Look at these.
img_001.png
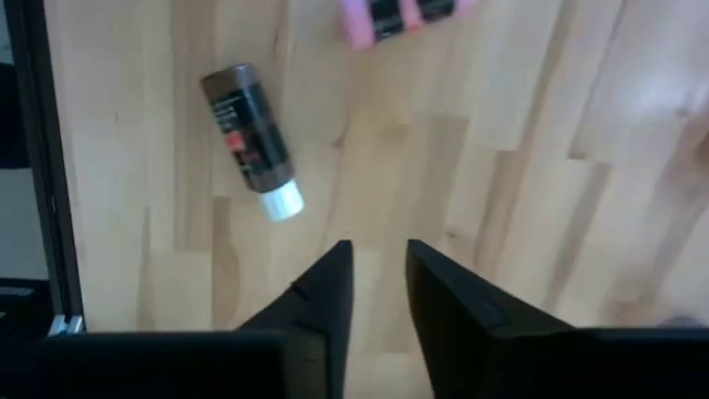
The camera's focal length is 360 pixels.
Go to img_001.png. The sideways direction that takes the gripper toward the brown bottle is left.
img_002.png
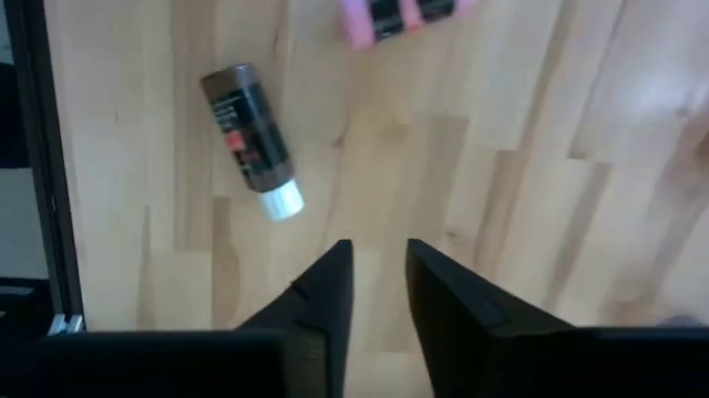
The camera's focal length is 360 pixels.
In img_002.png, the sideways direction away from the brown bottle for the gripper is right.
